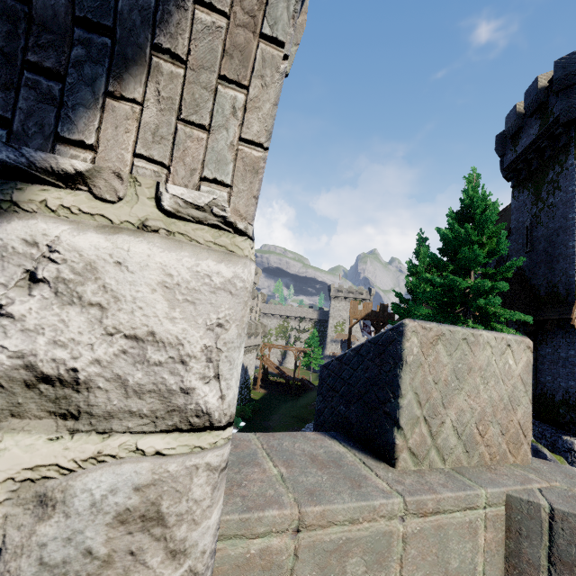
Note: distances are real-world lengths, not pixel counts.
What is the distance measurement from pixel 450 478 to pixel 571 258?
757 inches

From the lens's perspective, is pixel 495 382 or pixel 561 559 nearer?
pixel 561 559

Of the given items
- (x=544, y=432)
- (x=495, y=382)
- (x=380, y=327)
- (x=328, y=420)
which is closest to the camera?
(x=495, y=382)

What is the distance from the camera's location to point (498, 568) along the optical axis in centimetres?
173

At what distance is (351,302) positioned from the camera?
40.7 meters

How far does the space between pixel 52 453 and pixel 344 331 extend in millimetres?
74810

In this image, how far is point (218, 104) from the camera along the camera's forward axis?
99 cm

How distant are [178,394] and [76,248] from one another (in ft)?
1.76

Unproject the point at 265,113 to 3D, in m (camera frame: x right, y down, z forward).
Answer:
(-0.08, -0.63, 1.04)

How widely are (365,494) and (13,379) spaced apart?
163cm

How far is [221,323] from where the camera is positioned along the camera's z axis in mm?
981

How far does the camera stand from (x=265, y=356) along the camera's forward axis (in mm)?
55062

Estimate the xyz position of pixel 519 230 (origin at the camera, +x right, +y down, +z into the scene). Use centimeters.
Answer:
(1592, -393, 1978)

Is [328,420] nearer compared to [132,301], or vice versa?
[132,301]

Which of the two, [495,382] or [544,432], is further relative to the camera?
[544,432]

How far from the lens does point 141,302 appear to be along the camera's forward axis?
35.4 inches

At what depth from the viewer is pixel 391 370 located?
2.03 meters

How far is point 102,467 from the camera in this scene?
0.83m

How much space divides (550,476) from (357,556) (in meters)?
1.71

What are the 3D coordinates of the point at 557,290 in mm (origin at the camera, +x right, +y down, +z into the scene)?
(14756, 123, 15766)

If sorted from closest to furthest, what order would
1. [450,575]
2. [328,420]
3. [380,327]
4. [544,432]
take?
[450,575], [328,420], [544,432], [380,327]

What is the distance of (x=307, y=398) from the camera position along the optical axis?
43.5 meters

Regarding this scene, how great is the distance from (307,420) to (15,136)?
37111 mm
